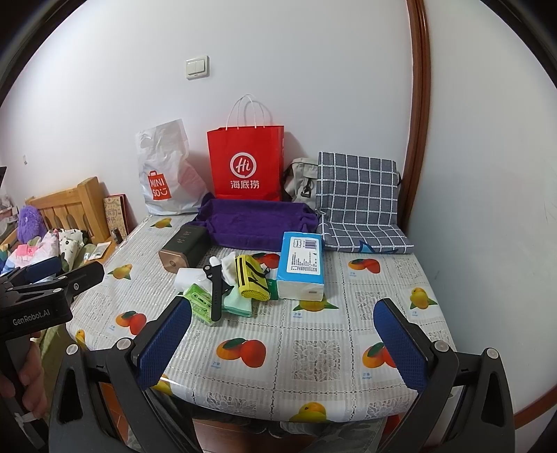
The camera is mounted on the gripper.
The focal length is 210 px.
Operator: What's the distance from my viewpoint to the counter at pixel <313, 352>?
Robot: approx. 12.5 in
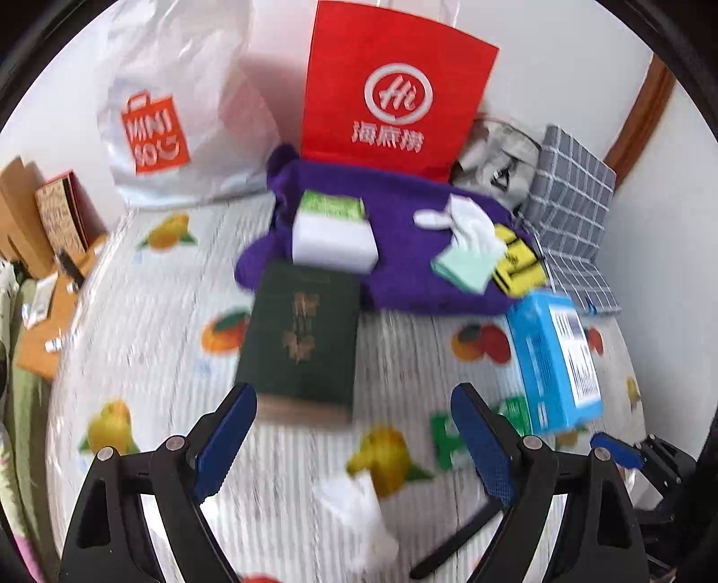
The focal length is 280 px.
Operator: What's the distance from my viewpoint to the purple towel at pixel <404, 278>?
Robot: approx. 10.5 in
